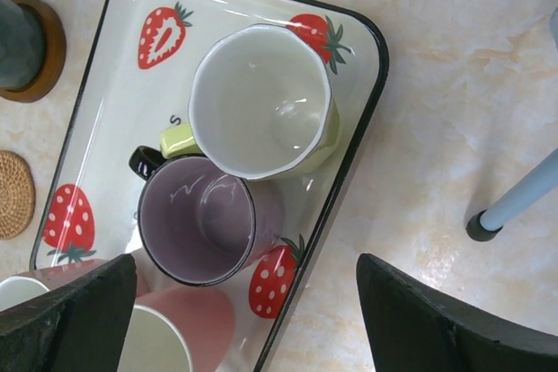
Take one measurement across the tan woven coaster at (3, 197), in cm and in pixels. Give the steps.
Actual span ≈ 9.9 cm
Edges: (2, 151), (2, 239)
Span in the image = 239 - 151 = 88 px
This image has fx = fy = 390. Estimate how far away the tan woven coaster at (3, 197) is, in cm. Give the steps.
Depth = focal length * actual span / span in the image = 390 * 9.9 / 88 = 43.9 cm
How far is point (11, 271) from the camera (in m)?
0.439
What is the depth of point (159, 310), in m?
0.256
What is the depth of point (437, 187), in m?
0.292
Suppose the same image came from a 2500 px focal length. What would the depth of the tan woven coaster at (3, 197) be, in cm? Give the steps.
Depth = focal length * actual span / span in the image = 2500 * 9.9 / 88 = 281.2 cm
